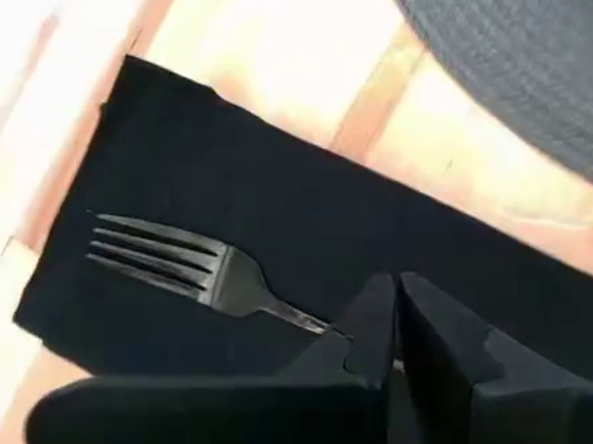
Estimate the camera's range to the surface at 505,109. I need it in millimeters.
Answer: 155 millimeters.
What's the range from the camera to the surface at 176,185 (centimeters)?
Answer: 19.2 centimeters.
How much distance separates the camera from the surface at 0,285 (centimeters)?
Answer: 22.6 centimeters.
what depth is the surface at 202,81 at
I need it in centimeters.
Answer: 20.0 centimeters.
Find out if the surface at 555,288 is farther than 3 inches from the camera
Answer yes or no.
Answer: Yes.
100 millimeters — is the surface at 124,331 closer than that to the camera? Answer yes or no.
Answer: No.
